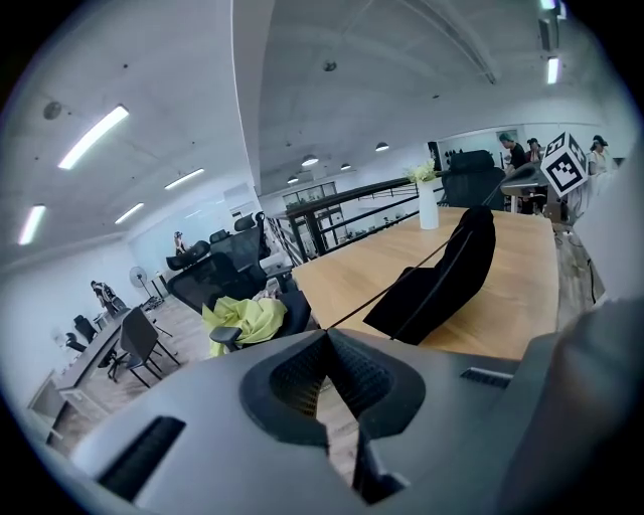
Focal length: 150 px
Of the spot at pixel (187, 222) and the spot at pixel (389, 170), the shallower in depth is the spot at pixel (187, 222).
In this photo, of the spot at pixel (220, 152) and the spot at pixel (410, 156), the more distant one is the spot at pixel (410, 156).
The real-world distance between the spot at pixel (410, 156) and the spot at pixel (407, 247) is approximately 6.68 m.
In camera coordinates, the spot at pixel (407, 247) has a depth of 0.56 m.
